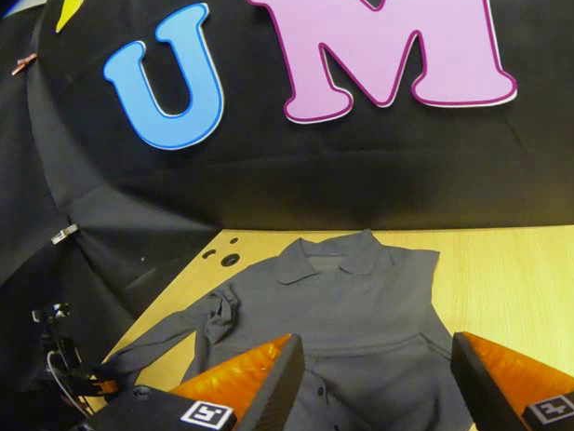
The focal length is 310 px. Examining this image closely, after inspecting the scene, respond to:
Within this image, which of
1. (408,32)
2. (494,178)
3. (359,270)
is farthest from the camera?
(359,270)

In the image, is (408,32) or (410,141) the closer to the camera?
(408,32)

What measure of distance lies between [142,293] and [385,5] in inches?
44.27

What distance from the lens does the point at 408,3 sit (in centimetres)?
28.1

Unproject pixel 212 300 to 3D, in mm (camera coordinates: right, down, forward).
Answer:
(-166, 197, 599)

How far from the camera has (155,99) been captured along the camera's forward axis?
540 millimetres

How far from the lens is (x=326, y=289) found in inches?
21.84

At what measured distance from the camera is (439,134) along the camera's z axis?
0.414 m

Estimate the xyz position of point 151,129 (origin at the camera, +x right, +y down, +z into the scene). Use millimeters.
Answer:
(-313, -204, 591)

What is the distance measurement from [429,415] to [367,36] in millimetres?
579

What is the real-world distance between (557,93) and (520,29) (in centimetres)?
12.9

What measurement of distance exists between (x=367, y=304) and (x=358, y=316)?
3.3cm

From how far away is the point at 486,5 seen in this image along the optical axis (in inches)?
9.23

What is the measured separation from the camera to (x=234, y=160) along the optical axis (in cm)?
62.2

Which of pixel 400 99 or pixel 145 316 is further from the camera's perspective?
pixel 145 316

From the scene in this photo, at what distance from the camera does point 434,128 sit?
41.0 centimetres

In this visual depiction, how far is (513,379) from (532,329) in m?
0.376

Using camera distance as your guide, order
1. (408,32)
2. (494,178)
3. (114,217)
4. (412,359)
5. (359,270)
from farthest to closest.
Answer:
(114,217) > (359,270) > (494,178) > (412,359) > (408,32)

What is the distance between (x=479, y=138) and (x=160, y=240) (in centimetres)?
94.8

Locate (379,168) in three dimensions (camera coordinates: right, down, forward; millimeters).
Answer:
(164, -96, 514)

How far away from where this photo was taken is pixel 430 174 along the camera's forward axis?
1.587 feet

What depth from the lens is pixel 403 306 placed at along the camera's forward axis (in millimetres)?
434

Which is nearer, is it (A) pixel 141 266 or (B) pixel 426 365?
(B) pixel 426 365
